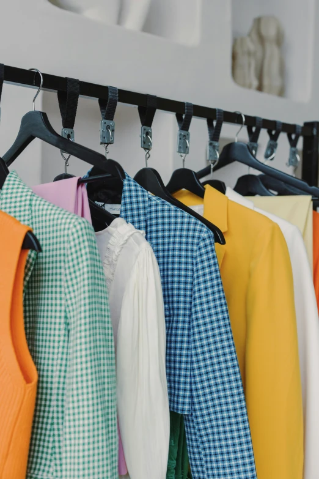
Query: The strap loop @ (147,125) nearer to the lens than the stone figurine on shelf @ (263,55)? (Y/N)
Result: Y
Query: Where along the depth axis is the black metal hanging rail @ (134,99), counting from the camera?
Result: 5.8 feet
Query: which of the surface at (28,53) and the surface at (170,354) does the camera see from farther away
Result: the surface at (28,53)
